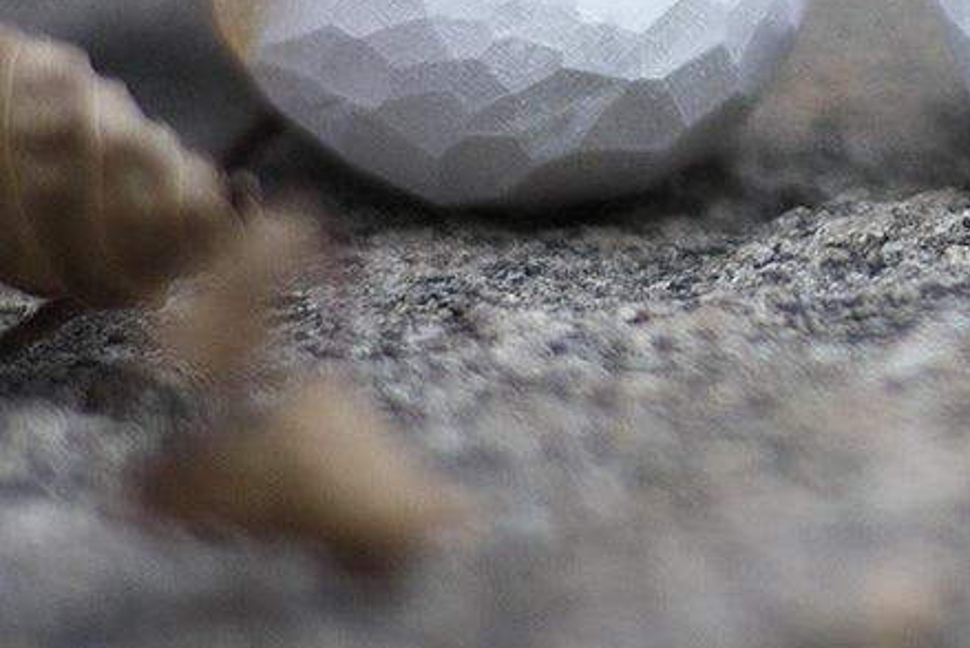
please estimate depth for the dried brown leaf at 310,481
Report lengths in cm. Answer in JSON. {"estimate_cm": 19.3}
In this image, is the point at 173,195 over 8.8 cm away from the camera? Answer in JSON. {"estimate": true}
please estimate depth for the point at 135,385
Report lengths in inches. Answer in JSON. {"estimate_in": 8.8}
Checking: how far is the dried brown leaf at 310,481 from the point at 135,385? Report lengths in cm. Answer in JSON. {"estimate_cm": 3.4}
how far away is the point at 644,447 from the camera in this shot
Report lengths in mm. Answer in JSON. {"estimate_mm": 204}
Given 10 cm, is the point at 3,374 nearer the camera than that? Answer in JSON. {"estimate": false}
